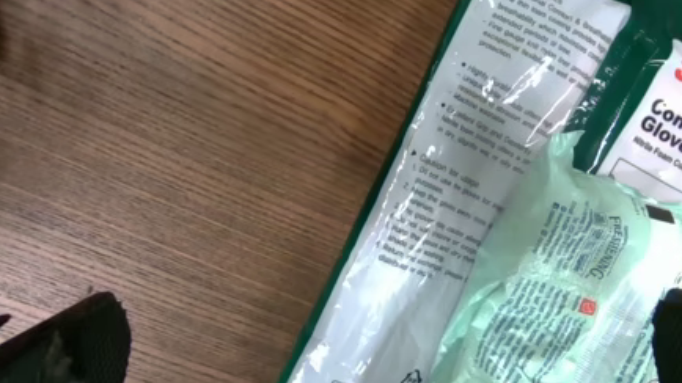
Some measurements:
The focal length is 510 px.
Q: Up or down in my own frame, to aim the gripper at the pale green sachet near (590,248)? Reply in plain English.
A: In gripper coordinates, the vertical direction toward the pale green sachet near (590,248) is down.
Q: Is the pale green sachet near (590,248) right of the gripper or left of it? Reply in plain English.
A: To reach the pale green sachet near (590,248), the hand has to go right.
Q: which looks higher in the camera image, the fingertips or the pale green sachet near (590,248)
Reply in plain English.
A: The pale green sachet near (590,248) is higher in the camera image.
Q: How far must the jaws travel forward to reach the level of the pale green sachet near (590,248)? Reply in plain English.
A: The forward offset of the pale green sachet near (590,248) from the gripper's fingertips along the gripper's axis is 49 mm.
